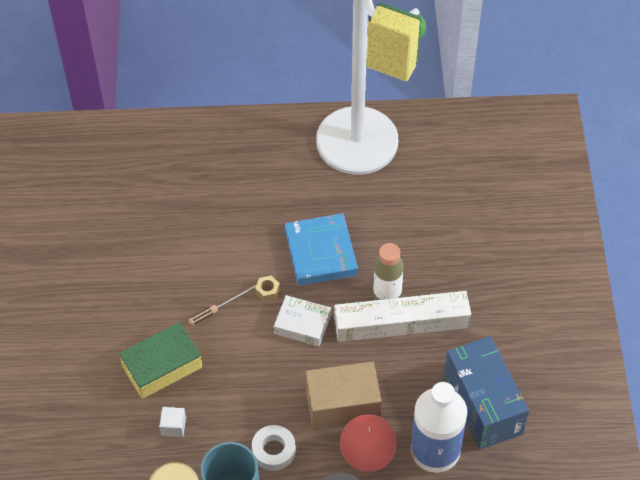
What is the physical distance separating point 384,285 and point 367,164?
257 mm

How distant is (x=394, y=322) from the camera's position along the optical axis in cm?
215.9

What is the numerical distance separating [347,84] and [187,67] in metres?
0.396

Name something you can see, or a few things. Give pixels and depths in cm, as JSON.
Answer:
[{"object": "sponge", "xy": [160, 360], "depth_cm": 212.6}, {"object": "box", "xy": [342, 394], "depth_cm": 206.8}]

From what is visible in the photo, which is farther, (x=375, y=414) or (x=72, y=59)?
(x=72, y=59)

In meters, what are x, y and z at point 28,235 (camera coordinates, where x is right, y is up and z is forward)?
(-0.452, 0.007, 2.294)

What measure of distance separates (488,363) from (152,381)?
1.569 ft

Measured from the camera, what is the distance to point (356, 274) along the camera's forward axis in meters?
2.247

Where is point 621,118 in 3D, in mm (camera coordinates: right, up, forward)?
(721, 290, 3533)

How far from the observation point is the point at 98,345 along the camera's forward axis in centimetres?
218.6

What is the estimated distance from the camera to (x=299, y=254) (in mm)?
2248

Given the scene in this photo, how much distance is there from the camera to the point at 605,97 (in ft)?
11.707

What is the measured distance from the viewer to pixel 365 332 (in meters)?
2.172

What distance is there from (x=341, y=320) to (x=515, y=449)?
31.1 cm

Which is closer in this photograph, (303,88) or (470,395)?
(470,395)

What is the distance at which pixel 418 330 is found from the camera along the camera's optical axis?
2186 millimetres

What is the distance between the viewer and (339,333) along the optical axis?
2165mm

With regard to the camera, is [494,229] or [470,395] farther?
[494,229]
